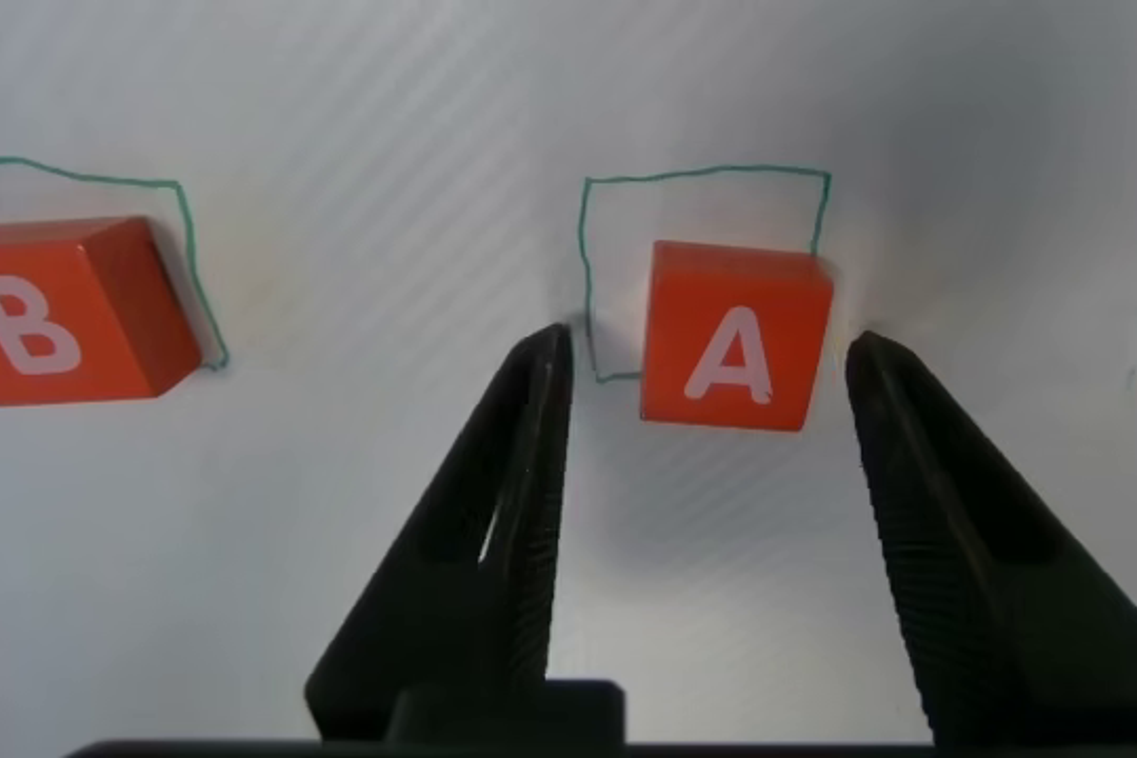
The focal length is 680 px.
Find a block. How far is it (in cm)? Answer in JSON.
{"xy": [735, 333], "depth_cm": 10.7}
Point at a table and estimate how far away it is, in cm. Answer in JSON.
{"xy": [306, 525], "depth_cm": 14.8}
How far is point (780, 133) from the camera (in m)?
0.110
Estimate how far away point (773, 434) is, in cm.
13.6
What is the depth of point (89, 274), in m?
0.108
